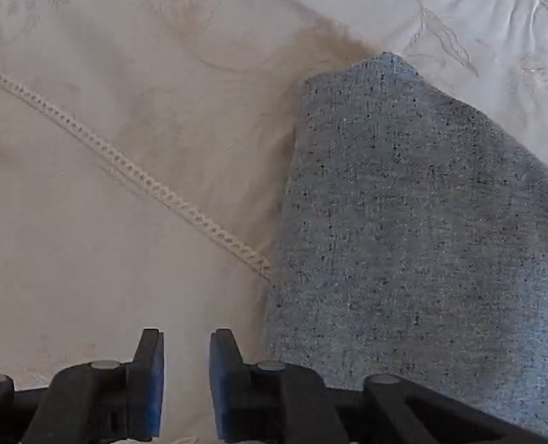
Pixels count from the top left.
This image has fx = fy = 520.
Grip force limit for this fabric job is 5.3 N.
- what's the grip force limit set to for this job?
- The grip force limit is 5.3 N.
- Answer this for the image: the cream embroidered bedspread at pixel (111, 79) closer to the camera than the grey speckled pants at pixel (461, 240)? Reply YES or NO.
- NO
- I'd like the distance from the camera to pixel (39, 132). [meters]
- It's 0.231 m away.
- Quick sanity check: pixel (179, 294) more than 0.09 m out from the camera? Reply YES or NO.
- YES
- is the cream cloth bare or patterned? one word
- Patterned
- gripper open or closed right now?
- The gripper is open, with a gap between its fingers.
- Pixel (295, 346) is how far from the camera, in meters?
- About 0.176 m.
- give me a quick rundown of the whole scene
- A grey-blue speckled fabric item lies on the right, on top of a cream cloth with embroidery and a stitched decorative seam. Two dark gripper fingers reach in from the bottom edge.
